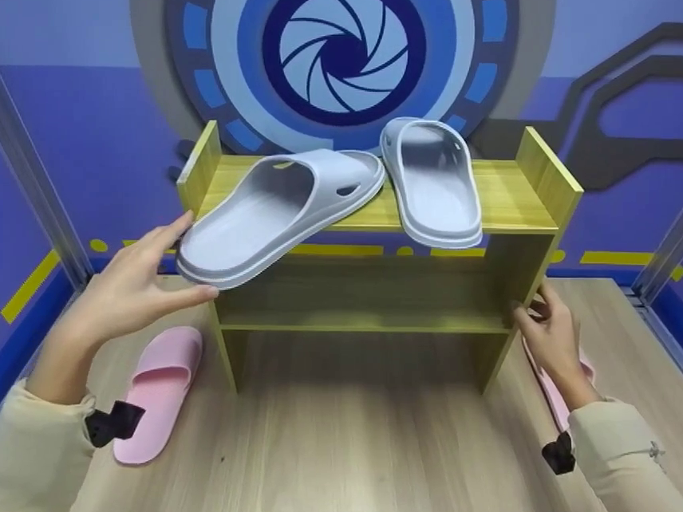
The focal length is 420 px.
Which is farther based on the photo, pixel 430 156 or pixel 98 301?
pixel 430 156

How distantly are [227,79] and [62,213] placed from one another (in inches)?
16.76

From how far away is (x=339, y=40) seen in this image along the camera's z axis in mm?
611

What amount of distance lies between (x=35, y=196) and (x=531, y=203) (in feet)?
2.662

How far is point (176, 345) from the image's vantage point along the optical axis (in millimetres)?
710

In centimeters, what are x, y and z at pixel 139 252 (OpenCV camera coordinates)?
(-16.4, -0.3, 34.1)

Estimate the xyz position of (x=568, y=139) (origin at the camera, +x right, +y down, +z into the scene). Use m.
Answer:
(0.383, -0.198, 0.713)

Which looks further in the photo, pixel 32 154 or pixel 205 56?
pixel 32 154

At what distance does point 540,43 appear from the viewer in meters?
0.610

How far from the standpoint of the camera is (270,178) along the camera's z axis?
48.7cm

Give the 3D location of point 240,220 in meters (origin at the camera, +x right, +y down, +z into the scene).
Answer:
(-0.106, -0.037, 0.438)

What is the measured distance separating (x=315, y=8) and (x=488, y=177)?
1.102 ft

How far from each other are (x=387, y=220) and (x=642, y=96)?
519mm

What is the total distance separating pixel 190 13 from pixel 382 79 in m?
0.293

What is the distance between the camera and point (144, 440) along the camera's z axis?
60.9 centimetres

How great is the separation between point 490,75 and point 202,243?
1.682ft

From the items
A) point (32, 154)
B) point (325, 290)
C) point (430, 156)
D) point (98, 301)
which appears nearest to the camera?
point (98, 301)

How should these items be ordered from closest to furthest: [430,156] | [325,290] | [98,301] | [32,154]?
[98,301] < [430,156] < [325,290] < [32,154]

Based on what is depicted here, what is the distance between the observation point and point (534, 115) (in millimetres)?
690

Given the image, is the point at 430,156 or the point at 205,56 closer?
the point at 430,156

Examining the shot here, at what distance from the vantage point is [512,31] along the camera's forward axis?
1.969 ft

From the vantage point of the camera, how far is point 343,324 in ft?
1.899

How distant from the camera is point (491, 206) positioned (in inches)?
19.42
